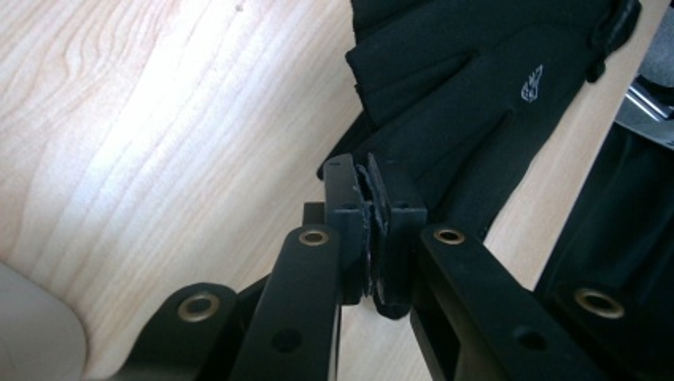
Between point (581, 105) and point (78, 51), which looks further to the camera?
point (581, 105)

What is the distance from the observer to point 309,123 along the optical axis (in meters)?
0.19

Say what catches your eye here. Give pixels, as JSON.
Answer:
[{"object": "glove", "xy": [477, 102]}]

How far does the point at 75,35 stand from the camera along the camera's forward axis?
0.18 metres

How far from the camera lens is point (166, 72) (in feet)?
0.61

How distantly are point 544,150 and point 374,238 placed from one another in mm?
178

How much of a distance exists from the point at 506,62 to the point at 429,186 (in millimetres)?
78

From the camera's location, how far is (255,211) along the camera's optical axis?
181 millimetres

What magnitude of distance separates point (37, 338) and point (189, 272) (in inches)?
2.36

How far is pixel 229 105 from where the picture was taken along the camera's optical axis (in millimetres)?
188

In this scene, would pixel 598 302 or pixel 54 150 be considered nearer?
pixel 598 302

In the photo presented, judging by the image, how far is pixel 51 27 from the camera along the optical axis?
0.18m

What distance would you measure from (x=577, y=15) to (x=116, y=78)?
0.897 ft

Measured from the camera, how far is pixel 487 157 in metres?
0.19

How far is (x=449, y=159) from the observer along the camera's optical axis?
0.18m

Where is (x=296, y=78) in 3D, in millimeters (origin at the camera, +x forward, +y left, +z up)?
(198, 23, 64)

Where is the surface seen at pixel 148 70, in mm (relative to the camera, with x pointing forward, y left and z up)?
(184, 101, 65)

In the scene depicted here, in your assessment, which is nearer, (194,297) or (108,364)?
(194,297)
